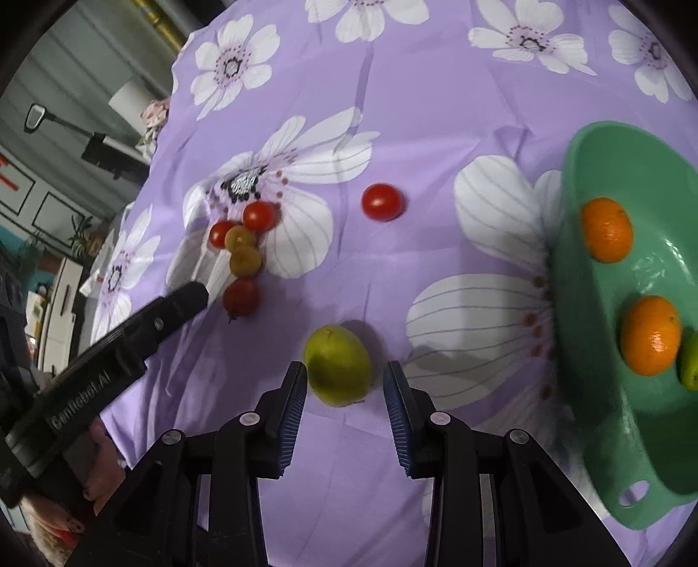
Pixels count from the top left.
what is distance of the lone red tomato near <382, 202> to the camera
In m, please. 0.169 metres.
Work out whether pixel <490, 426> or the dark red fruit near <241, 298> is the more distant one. The dark red fruit near <241, 298>.
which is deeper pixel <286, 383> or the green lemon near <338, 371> The green lemon near <338, 371>.
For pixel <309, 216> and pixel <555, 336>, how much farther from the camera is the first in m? 0.117 metres.
